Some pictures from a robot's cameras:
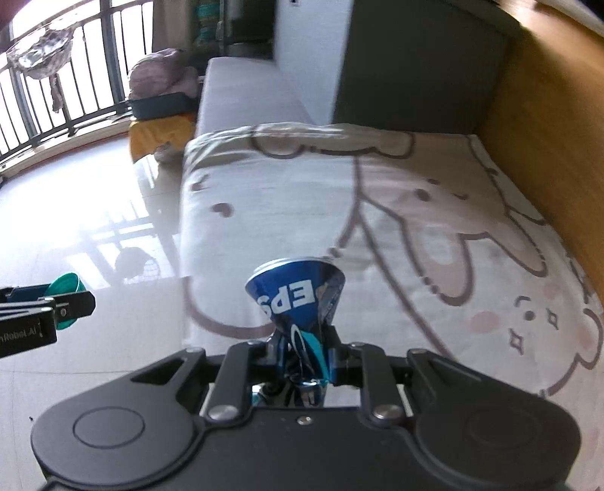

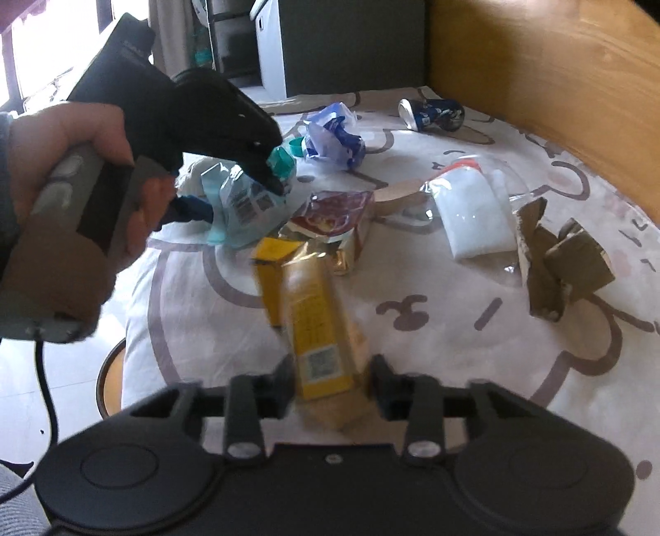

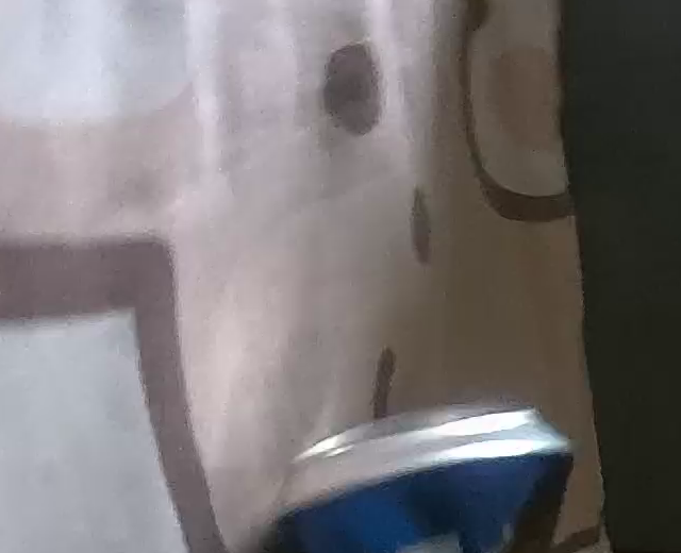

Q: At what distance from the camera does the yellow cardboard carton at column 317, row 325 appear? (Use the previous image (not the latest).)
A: 10.8 centimeters
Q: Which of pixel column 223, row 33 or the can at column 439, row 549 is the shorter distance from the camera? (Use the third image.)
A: The can at column 439, row 549
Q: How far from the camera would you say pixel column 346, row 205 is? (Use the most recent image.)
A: 19.4 centimeters
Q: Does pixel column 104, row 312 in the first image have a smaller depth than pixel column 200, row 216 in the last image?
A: No
